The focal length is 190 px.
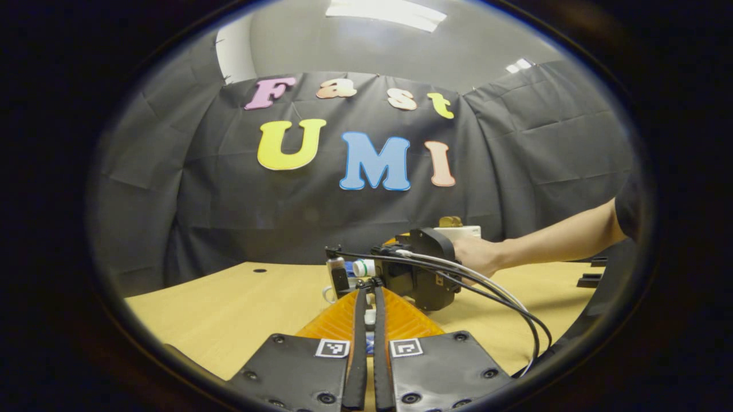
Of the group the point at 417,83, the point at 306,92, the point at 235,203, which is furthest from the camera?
the point at 417,83

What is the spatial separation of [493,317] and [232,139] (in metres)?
1.296

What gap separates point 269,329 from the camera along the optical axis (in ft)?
0.753

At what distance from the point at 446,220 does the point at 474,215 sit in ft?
0.970

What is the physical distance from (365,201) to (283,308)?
0.624 m

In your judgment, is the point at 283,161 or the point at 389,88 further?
the point at 389,88

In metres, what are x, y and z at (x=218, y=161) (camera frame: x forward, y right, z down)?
(0.695, -0.810, -0.295)

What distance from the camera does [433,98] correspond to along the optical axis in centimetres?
99.8

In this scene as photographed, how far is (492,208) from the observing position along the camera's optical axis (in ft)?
2.917

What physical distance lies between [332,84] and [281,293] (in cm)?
127.7

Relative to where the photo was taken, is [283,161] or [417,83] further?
[417,83]

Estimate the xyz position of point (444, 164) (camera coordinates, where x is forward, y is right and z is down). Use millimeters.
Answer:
(950, 408, -288)

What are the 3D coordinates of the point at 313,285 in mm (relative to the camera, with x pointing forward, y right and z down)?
(514, -178, 266)

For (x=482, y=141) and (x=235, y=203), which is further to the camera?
(x=482, y=141)

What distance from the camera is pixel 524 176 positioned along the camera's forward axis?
0.695 m

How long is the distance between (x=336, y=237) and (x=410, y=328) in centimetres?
76.5

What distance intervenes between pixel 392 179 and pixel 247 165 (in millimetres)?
732

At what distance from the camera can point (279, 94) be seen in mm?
836

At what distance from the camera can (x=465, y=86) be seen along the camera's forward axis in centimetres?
106.1

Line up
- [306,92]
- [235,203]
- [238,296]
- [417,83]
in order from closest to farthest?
[238,296], [235,203], [306,92], [417,83]

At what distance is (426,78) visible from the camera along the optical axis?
1.098 m

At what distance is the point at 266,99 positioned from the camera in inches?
32.00

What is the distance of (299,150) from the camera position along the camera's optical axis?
0.806 meters
